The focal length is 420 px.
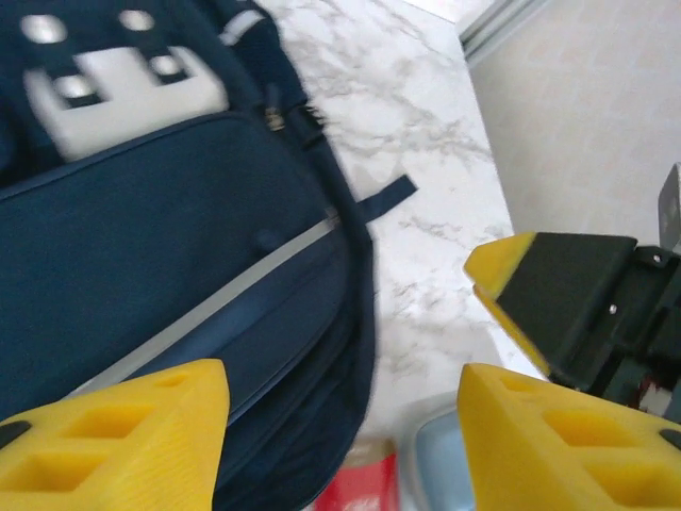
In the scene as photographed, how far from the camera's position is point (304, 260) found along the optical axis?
0.903 feet

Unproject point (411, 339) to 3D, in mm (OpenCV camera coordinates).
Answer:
(71, 84, 412)

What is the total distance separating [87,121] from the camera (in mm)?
239

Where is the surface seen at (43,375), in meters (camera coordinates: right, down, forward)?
(-0.137, 0.056, 0.191)

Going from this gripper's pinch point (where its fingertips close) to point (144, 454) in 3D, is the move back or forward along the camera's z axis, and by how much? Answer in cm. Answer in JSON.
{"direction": "back", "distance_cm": 3.7}

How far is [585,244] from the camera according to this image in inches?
6.59

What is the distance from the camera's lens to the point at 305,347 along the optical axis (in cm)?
25.7

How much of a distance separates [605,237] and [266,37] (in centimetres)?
30.4

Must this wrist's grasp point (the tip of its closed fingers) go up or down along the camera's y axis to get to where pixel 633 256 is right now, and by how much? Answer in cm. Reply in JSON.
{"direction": "up", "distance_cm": 2.9}

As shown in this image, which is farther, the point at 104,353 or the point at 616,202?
the point at 616,202

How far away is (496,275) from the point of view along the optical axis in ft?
0.600

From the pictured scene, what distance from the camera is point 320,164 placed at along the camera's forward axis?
326 mm

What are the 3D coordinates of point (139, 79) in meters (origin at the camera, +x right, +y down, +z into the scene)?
(-0.127, -0.111, 0.264)

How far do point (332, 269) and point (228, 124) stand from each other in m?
0.121

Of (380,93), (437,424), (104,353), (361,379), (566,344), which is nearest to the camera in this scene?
(566,344)

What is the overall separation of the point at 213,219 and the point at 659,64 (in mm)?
524

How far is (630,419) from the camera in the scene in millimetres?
66

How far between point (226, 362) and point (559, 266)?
175 millimetres

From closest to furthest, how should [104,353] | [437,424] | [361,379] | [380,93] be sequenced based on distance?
[104,353] < [361,379] < [437,424] < [380,93]

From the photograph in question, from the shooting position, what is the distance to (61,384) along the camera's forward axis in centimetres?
19.3

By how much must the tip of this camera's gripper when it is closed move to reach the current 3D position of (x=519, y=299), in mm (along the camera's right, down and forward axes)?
(74, -11, 77)

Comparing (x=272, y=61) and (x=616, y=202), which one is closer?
(x=272, y=61)

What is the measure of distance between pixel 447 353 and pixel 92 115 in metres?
0.369

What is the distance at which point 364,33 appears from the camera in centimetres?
51.6

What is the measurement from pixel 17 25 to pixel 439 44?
0.525 m

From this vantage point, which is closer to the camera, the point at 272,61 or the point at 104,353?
the point at 104,353

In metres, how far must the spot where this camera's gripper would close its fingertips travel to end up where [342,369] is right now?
0.193
